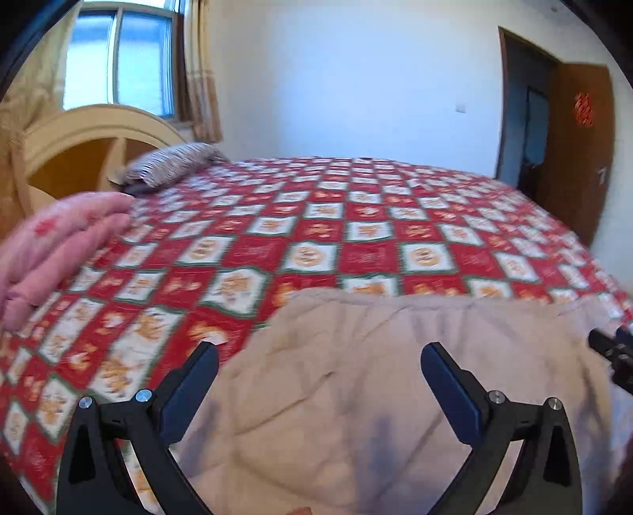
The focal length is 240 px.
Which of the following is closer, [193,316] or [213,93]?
[193,316]

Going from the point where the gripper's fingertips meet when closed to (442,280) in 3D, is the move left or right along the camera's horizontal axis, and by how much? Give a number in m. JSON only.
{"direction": "right", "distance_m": 0.181}

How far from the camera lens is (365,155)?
186.1cm

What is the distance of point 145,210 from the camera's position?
2.160ft

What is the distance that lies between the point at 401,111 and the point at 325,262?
6.275 feet

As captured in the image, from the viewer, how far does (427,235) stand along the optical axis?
1.415ft

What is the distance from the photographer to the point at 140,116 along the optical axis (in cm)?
84.8

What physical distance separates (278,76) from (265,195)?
1660 millimetres

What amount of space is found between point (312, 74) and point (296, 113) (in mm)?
386

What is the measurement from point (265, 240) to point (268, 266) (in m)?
0.079

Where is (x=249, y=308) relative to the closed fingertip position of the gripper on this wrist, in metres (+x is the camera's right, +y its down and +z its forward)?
(-0.087, 0.010, 0.166)

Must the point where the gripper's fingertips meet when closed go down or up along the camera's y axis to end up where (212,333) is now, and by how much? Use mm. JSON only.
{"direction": "down", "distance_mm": 35}

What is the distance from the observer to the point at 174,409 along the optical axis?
0.060m

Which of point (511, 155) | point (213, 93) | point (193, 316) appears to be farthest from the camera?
point (511, 155)

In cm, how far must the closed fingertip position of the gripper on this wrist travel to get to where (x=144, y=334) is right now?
25.3

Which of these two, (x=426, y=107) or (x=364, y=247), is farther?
(x=426, y=107)

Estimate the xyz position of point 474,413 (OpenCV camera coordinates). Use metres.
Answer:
(0.050, 0.045, 0.056)

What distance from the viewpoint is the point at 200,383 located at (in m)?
0.083

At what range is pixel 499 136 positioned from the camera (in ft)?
4.904

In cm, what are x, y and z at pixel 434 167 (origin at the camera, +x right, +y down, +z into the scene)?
(59.3, -53.8, 106.6)

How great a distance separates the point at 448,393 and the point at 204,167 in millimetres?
1387

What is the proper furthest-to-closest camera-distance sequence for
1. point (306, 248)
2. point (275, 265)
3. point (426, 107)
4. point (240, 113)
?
point (240, 113) → point (426, 107) → point (306, 248) → point (275, 265)

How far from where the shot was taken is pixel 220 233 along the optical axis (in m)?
0.446

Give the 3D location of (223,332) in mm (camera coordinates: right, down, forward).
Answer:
(-109, 69, 260)

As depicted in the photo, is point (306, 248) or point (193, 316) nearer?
point (193, 316)

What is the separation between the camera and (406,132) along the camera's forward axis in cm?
169.4

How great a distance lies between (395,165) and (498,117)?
1580mm
